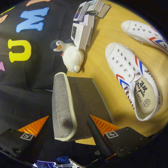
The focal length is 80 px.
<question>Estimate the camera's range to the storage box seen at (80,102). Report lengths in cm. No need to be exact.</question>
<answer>23 centimeters</answer>
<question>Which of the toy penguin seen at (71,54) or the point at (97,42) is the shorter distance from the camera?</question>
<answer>the point at (97,42)</answer>
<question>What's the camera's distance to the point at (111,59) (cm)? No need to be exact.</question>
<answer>19 centimeters</answer>
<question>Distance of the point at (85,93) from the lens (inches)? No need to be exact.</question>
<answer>11 inches</answer>
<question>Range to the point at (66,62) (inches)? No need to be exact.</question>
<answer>18 inches</answer>
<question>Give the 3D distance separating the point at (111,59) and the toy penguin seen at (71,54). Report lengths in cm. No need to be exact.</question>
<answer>29 centimeters</answer>
